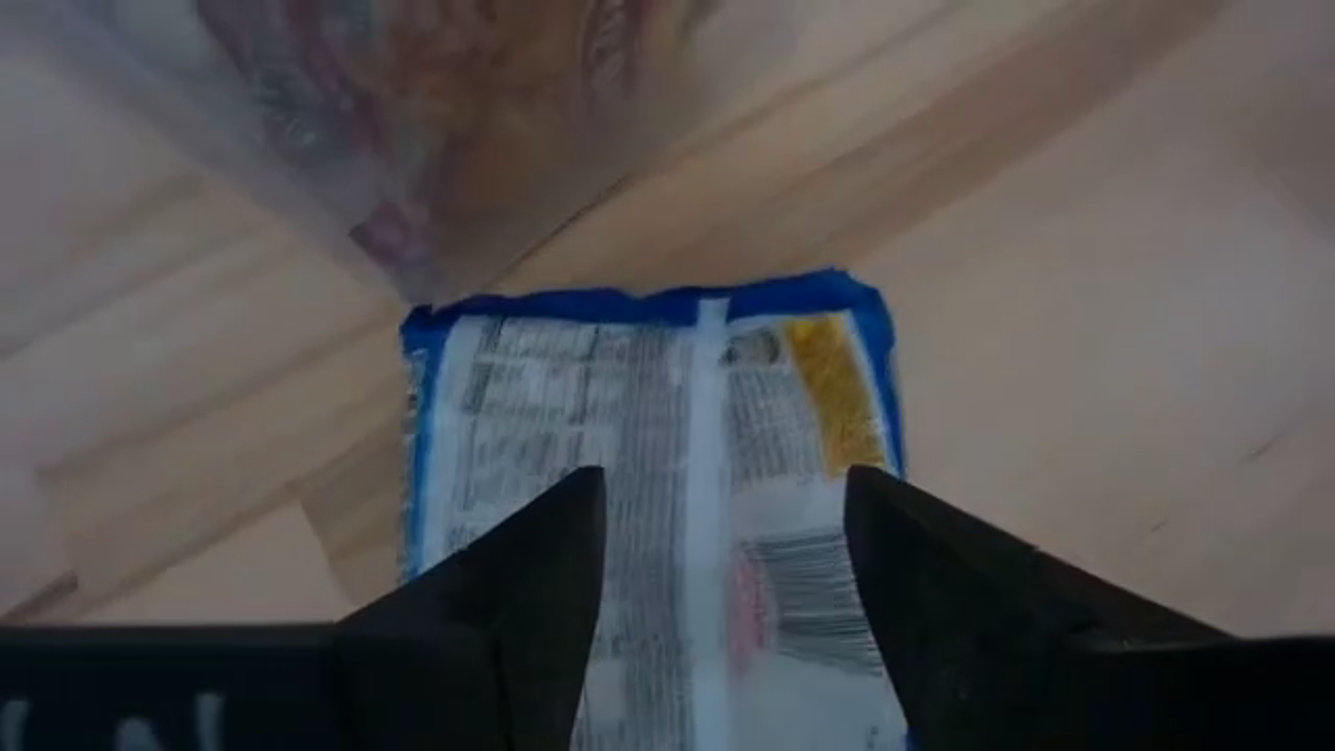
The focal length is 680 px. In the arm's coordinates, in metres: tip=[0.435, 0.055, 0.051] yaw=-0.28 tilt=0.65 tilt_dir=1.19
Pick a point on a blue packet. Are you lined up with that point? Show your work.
Blue packet: at (658, 470)
Spot straight below the gripper: (713, 517)
Offset right in the picture ~ -0.011 m
Offset up in the picture ~ 0.010 m
Picture right, in the arm's axes = (cos(yaw), sin(yaw)) = (cos(-0.28), sin(-0.28)) = (0.961, -0.276)
Picture up, in the arm's axes = (-sin(yaw), cos(yaw)) = (0.276, 0.961)
Move = offset right * picture right + offset up * picture up = -0.011 * (0.961, -0.276) + 0.010 * (0.276, 0.961) = (-0.008, 0.013) m
Target = tip + move = (0.435, 0.055) + (-0.008, 0.013) = (0.427, 0.068) m
Length of the move = sqrt((-0.008)**2 + 0.013**2) = 0.015 m
Lined up (within 0.02 m)? 0.015 < 0.02, so yes
